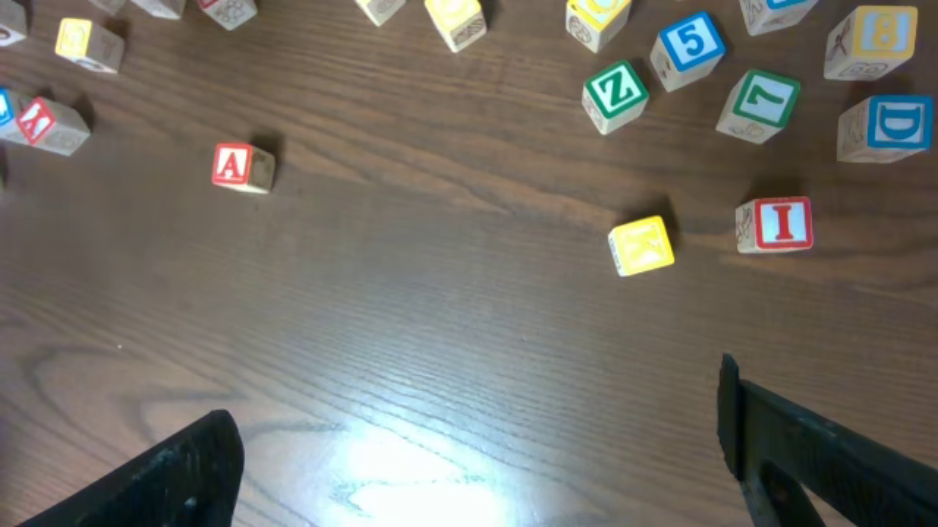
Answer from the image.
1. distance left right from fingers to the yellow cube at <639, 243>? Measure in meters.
My estimate is 0.105 m to the right.
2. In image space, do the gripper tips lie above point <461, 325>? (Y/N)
N.
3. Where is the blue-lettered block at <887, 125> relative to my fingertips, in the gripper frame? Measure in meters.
Go 0.236 m to the right, 0.031 m up and 0.202 m forward.
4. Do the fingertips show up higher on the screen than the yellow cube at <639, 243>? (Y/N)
N.
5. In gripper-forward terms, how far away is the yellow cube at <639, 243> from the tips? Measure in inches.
It's 7.7 in.
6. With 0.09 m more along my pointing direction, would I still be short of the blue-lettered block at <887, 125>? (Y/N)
Y
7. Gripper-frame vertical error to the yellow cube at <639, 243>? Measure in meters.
The TCP, moving up or down in the tool frame to center on the yellow cube at <639, 243>, needs to go 0.038 m down.
